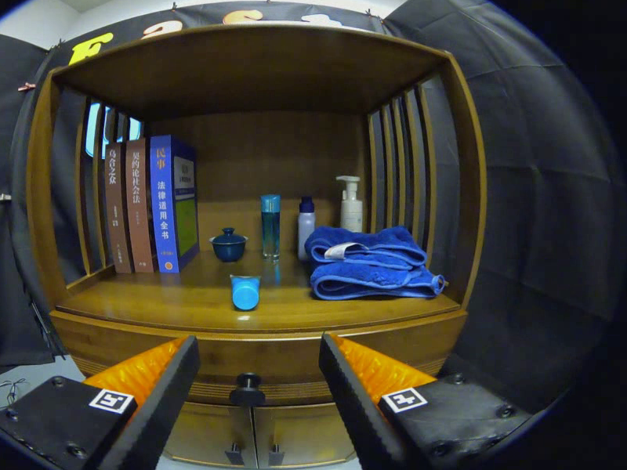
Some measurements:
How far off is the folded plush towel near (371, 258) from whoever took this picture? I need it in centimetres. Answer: From the lens, the folded plush towel near (371, 258) is about 32.2 cm away.
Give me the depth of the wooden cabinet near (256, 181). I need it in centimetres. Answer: The depth of the wooden cabinet near (256, 181) is 54.8 cm.
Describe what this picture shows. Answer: A gripper with two orange-lined fingers faces a wooden cabinet whose open shelf holds books, bottles, a small blue lidded pot and a folded blue towel.
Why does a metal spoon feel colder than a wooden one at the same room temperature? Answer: Metal conducts heat away from your hand faster than wood does.
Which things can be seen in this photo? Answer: Three books, a small lidded pot, several bottles and containers, a blue towel, a wooden cabinet, dark cloth and a gripper.
